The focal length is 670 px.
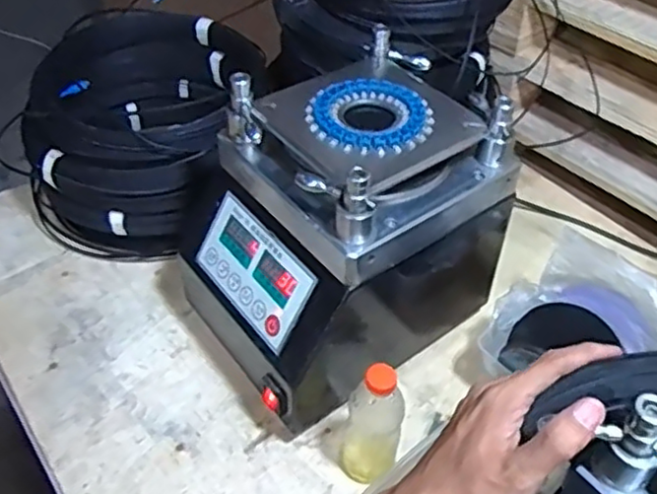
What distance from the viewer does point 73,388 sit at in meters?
0.74

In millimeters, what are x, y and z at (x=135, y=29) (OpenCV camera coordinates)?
(-270, -308, 934)

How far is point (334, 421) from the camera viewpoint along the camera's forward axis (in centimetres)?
71.2

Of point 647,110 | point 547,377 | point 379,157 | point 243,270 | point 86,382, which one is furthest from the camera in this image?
point 647,110

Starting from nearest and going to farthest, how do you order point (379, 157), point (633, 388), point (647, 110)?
point (633, 388) → point (379, 157) → point (647, 110)

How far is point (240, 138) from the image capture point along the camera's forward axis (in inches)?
25.71

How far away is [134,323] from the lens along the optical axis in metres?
0.80

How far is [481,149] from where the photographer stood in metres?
0.63

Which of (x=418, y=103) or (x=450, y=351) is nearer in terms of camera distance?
(x=418, y=103)

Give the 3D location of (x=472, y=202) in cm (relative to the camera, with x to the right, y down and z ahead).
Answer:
(13.8, -4.4, 63.6)

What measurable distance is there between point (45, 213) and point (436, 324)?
539 millimetres

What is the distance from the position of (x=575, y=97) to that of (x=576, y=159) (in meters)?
0.10

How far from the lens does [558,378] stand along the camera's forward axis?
0.43 metres

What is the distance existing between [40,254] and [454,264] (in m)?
0.52

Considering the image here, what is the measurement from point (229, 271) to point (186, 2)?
2.745ft

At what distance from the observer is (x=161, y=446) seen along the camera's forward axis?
69.3cm

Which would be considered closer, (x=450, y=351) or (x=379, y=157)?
(x=379, y=157)

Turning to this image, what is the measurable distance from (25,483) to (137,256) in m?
0.87

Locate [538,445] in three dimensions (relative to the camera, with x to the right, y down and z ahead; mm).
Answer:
(121, 112, 389)

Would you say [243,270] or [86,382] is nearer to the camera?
[243,270]

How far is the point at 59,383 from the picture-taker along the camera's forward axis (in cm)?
74.2

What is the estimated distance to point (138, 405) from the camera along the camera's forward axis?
0.72 m

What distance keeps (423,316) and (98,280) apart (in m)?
0.41
